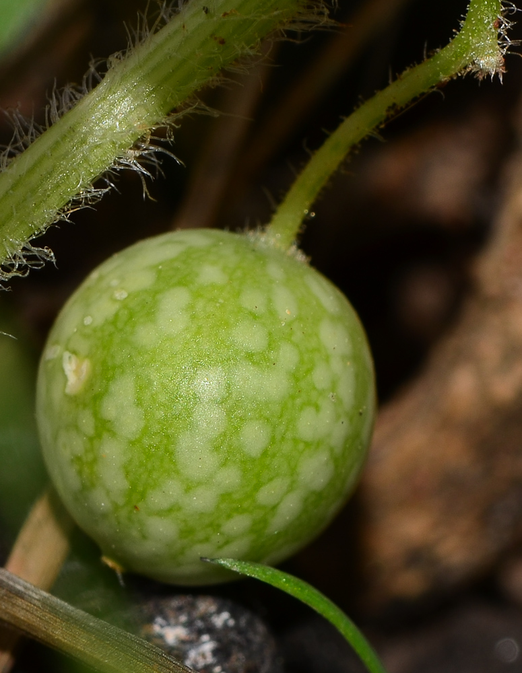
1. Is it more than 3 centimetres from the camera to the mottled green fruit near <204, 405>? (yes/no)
Yes.
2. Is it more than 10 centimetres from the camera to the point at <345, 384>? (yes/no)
No.
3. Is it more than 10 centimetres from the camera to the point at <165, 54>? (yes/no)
No.
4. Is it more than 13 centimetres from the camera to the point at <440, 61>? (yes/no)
No.
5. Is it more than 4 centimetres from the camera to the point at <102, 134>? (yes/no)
Yes.
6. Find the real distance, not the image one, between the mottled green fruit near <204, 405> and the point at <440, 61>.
Roughly 0.8 inches.
